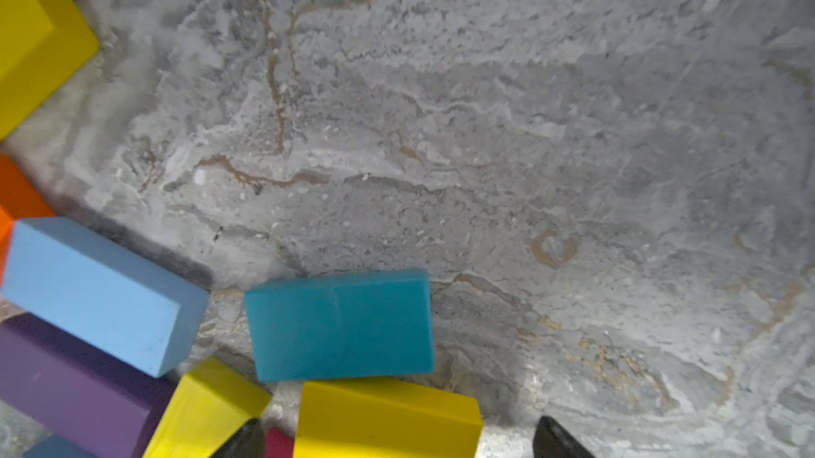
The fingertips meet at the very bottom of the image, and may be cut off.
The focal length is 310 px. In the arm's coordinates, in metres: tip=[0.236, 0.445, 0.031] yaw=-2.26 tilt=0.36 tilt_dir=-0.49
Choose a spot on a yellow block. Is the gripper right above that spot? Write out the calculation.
Yellow block: pixel (388, 433)
Going straight down, the gripper lands at: (405, 426)
Gap right in the picture ≈ -0.005 m
Gap up in the picture ≈ -0.003 m
Picture right, in the arm's axes = (cos(yaw), sin(yaw)) = (cos(-2.26), sin(-2.26)) = (-0.636, -0.772)
Picture up, in the arm's axes = (-sin(yaw), cos(yaw)) = (0.772, -0.636)
Move = gap right * picture right + gap up * picture up = -0.005 * (-0.636, -0.772) + (-0.003) * (0.772, -0.636) = (0.001, 0.006) m
Target = tip + move = (0.236, 0.445) + (0.001, 0.006) = (0.237, 0.451) m
Length of the move = sqrt(0.001^2 + 0.006^2) = 0.006 m
Lined up (within 0.02 m)? 0.006 < 0.02, so yes
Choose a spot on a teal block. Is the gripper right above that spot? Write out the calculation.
Teal block: pixel (341, 326)
Going straight down, the gripper lands at: (405, 426)
Gap right in the picture ≈ -0.021 m
Gap up in the picture ≈ 0.030 m
Picture right, in the arm's axes = (cos(yaw), sin(yaw)) = (cos(-2.26), sin(-2.26)) = (-0.636, -0.772)
Picture up, in the arm's axes = (-sin(yaw), cos(yaw)) = (0.772, -0.636)
Move = gap right * picture right + gap up * picture up = -0.021 * (-0.636, -0.772) + 0.030 * (0.772, -0.636) = (0.037, -0.003) m
Target = tip + move = (0.236, 0.445) + (0.037, -0.003) = (0.273, 0.442) m
Length of the move = sqrt(0.037^2 + (-0.003)^2) = 0.037 m
Lined up (within 0.02 m)? 0.037 >= 0.02, so no
